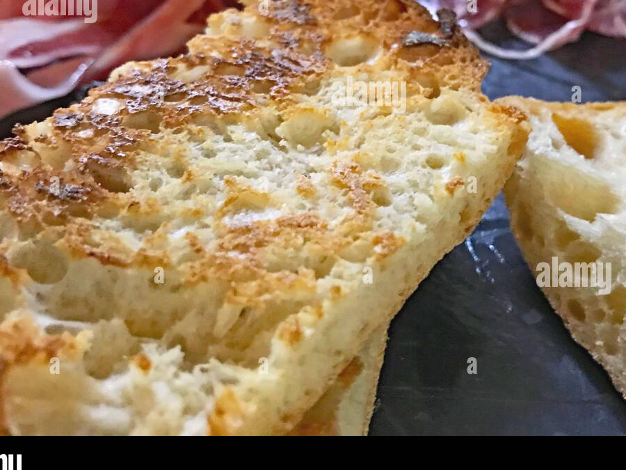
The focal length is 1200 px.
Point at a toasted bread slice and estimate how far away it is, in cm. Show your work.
Position in the image: (348, 397)
Opposite edges: (320, 435), (387, 331)
Size in pixels = √((387 − 320)² + (435 − 331)²) = 124 px
True size ≈ 2.4 cm
Depth = focal length × true size / size in pixels = 1200 × 2.4 / 124 = 23.2 cm
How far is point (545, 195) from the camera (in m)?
0.263
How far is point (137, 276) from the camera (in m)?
0.225
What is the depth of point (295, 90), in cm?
26.1
